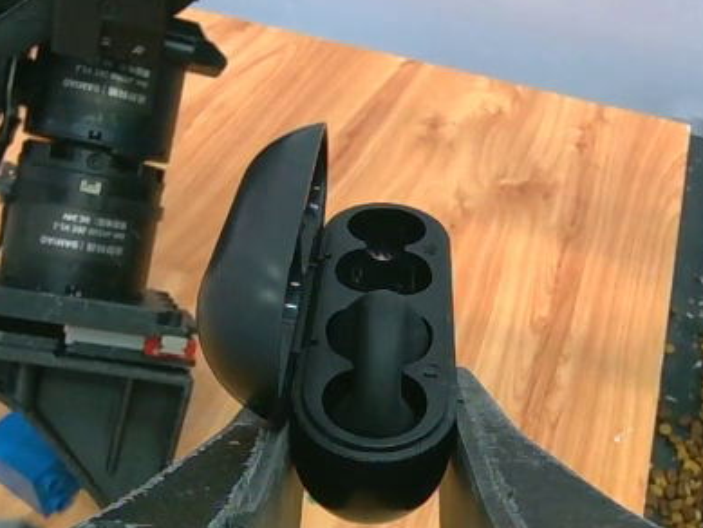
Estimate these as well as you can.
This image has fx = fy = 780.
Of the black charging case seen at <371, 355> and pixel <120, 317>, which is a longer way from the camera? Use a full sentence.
Between the black charging case seen at <371, 355> and pixel <120, 317>, the object deeper in the scene is pixel <120, 317>.

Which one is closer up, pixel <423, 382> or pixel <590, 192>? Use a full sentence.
Between pixel <590, 192> and pixel <423, 382>, the nearer to the camera turns out to be pixel <423, 382>.

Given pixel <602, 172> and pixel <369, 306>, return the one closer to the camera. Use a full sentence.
For pixel <602, 172> versus pixel <369, 306>, closer to the camera is pixel <369, 306>.

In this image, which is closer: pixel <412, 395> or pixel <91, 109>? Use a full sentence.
Of the two, pixel <412, 395> and pixel <91, 109>, the one nearest the camera is pixel <412, 395>.

